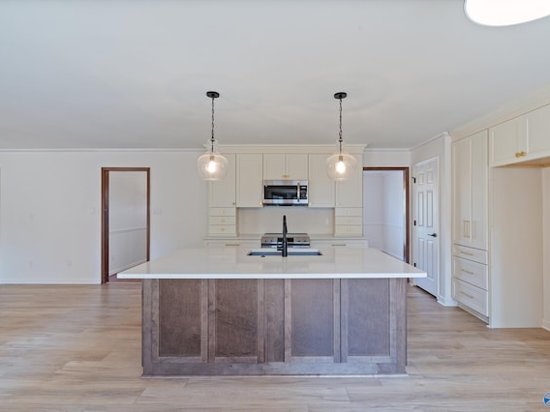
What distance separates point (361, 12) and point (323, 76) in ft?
2.66

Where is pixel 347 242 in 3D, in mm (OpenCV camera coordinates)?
(1132, 567, 5089)

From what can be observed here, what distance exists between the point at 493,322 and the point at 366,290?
1.96 meters

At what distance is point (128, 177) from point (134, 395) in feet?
17.8

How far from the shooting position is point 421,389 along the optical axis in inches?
88.6

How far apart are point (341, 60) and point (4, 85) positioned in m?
2.72

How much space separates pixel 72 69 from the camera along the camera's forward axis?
2449mm

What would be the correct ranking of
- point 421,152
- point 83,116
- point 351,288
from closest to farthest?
point 351,288 → point 83,116 → point 421,152

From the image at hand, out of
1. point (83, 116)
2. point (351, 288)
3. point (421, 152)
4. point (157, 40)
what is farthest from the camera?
point (421, 152)

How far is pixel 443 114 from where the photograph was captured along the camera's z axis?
3.46m

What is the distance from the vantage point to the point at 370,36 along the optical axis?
1.90 m

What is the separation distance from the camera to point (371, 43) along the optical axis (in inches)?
77.9

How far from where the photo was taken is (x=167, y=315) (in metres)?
2.50

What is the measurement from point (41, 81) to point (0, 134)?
2667 mm

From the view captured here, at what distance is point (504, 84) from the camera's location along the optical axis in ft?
8.58

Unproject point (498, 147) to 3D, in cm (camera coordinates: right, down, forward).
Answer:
(229, -60, 327)

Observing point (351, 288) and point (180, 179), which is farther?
point (180, 179)

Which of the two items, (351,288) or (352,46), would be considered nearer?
(352,46)

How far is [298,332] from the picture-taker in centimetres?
247

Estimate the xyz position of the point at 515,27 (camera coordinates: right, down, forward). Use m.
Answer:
(1.35, -1.00, 1.79)

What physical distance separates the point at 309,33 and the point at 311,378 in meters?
2.33

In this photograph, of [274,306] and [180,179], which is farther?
[180,179]

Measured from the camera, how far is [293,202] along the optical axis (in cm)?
504
